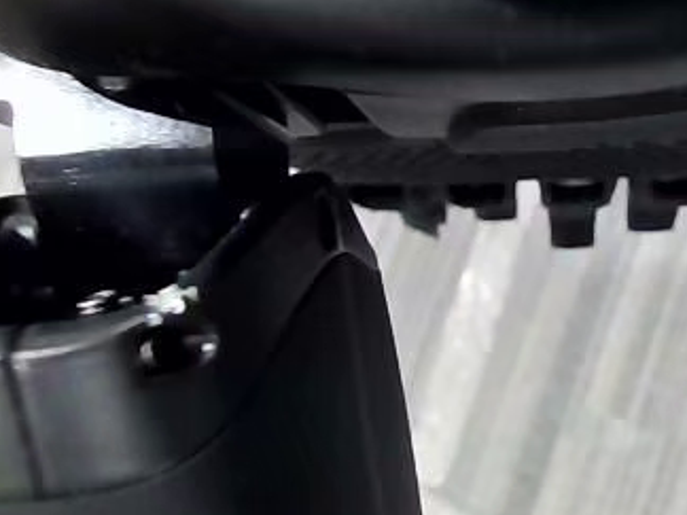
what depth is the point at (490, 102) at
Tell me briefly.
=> Roughly 59 mm.
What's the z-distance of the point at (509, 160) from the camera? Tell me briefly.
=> 75 mm.
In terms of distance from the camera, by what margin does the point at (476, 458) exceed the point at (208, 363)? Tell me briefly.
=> 564 mm.
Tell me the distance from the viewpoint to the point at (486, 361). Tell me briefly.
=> 631 mm, roughly.
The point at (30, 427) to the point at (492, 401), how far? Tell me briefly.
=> About 610 mm apart.
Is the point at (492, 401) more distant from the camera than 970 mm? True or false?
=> False
